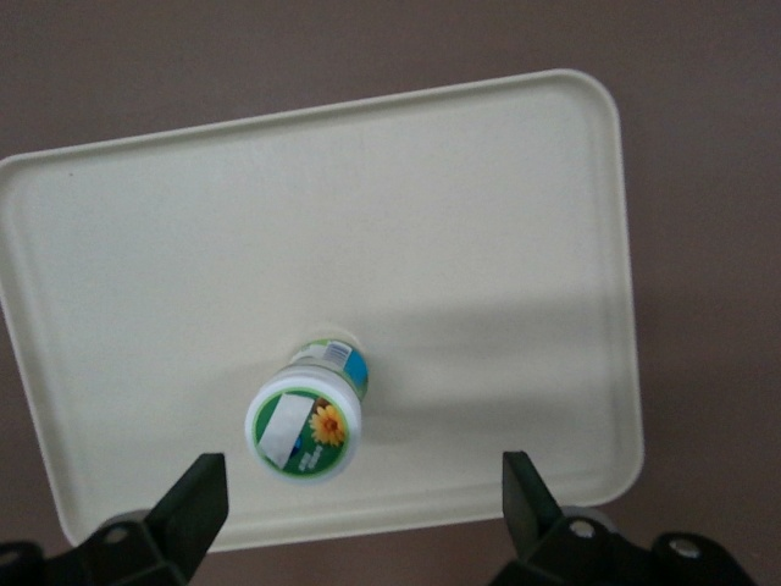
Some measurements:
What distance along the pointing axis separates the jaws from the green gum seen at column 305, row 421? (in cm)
6.6
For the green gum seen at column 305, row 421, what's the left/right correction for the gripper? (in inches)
left 1.3
